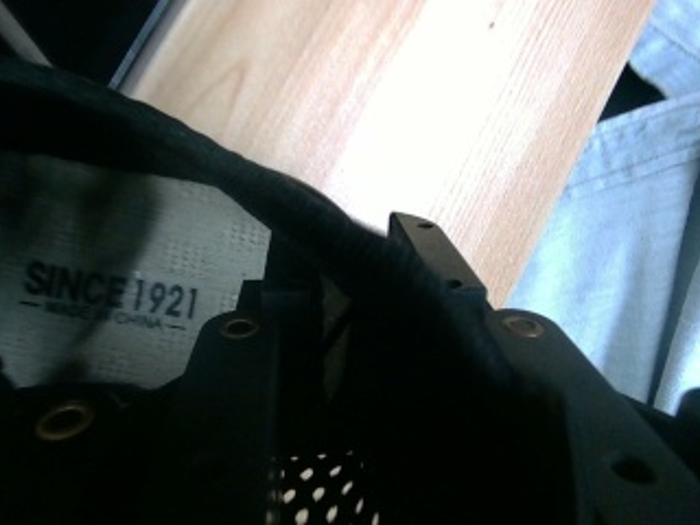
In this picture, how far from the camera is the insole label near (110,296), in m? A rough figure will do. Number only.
0.13

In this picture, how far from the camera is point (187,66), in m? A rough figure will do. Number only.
0.14

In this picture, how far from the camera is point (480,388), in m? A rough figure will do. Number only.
0.07

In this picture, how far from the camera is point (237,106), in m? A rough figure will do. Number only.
0.15

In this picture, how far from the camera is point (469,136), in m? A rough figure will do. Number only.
0.18

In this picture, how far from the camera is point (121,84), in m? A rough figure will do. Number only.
0.14

